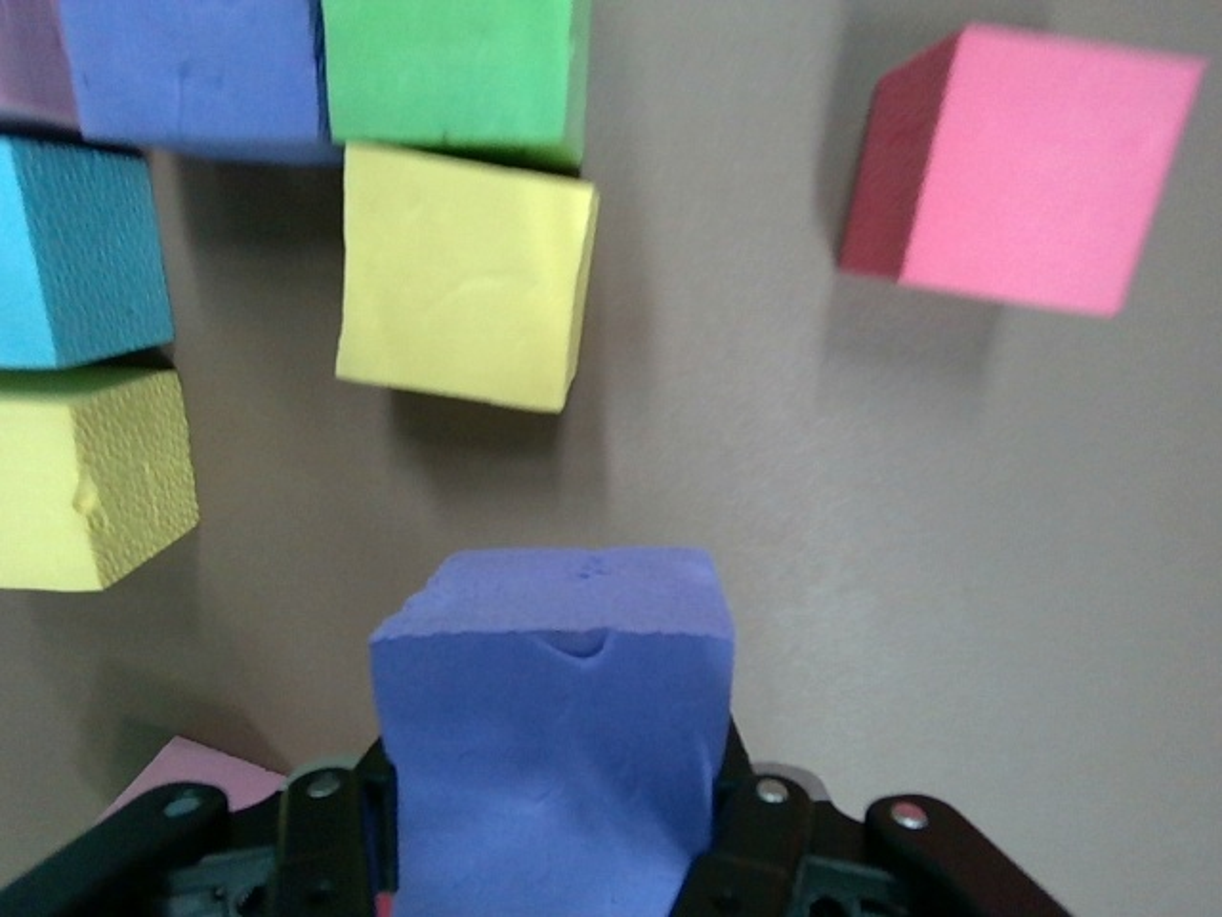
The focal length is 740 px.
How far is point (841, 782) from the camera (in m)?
0.305
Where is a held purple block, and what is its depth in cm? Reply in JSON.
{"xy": [552, 738], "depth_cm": 11.7}
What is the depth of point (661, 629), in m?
0.113
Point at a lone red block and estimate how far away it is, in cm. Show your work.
Position in the image: (1032, 167)
Edges: (863, 141), (1162, 190)
Apparent size = sqrt((1162 - 863)**2 + (190 - 141)**2) = 303 px
Physical size ~ 8.1 cm
Distance from the camera = focal length * physical size / apparent size = 740 * 8.1 / 303 = 19.8 cm
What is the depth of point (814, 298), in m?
0.249
